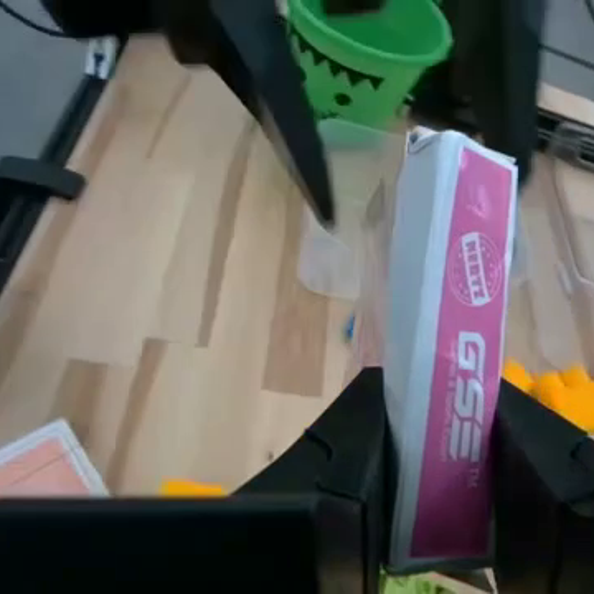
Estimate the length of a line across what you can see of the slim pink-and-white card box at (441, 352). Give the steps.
Physical span ≈ 1.9 cm
Edge pixels: (385, 349), (502, 357)
Apparent span = sqrt((502 - 385)^2 + (357 - 349)^2) = 117 px
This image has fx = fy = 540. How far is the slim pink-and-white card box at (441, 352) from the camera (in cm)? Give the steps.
Depth = focal length * physical span / apparent span = 540 * 1.9 / 117 = 8.8 cm
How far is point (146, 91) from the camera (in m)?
0.528
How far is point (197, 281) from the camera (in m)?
0.430
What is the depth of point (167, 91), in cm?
53.8
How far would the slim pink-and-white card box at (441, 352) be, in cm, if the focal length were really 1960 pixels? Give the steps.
Depth = focal length * physical span / apparent span = 1960 * 1.9 / 117 = 31.8 cm
